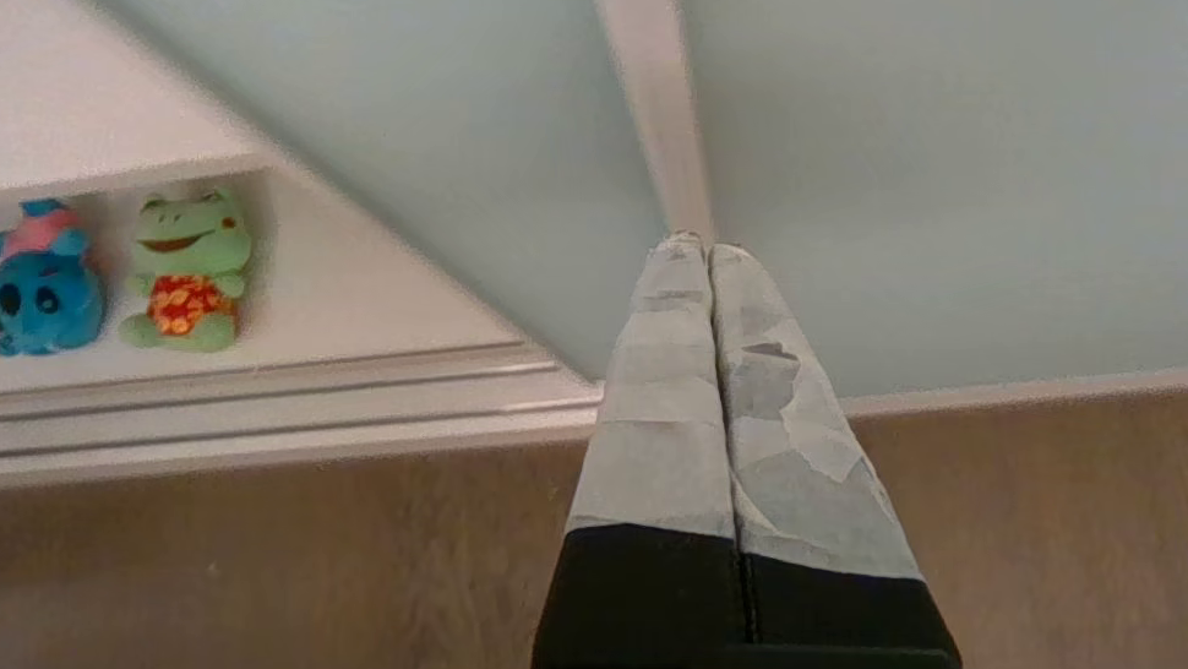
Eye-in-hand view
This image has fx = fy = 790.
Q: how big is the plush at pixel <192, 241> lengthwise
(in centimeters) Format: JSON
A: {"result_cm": 17.3}
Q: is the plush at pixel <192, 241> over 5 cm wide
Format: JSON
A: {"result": true}
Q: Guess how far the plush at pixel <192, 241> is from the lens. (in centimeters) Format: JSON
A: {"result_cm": 87.4}
